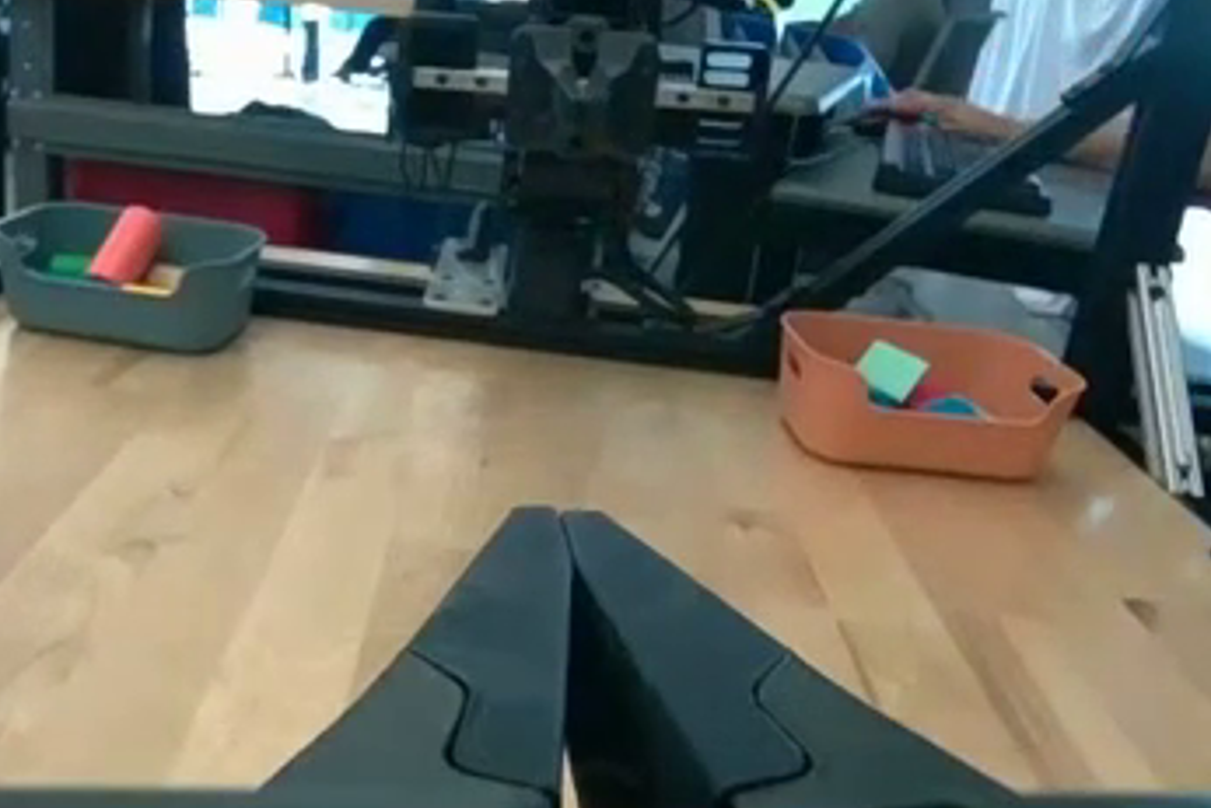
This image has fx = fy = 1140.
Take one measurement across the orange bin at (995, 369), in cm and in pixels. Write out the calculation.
Physical span ≈ 15.3 cm
Edge pixels: (782, 383), (1072, 411)
Span in the image = √((1072 − 782)² + (411 − 383)²) = 291 px
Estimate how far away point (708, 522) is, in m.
0.541
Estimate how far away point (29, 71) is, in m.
2.439
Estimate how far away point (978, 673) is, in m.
0.443
